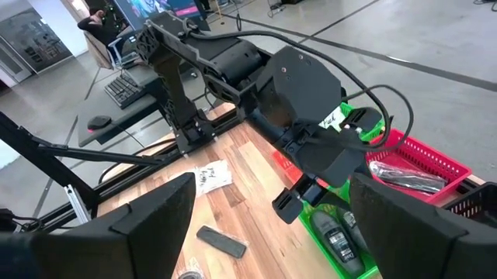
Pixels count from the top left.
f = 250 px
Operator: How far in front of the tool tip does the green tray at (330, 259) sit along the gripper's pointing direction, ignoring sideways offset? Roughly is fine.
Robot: ~0.21 metres
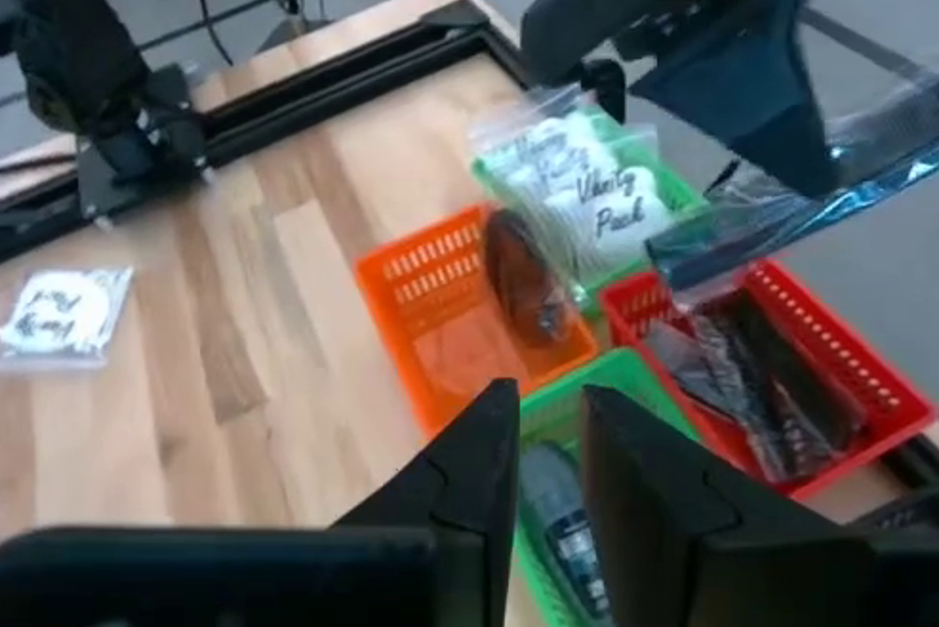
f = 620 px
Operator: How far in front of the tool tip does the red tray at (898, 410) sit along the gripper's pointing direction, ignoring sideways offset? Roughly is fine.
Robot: ~0.19 metres
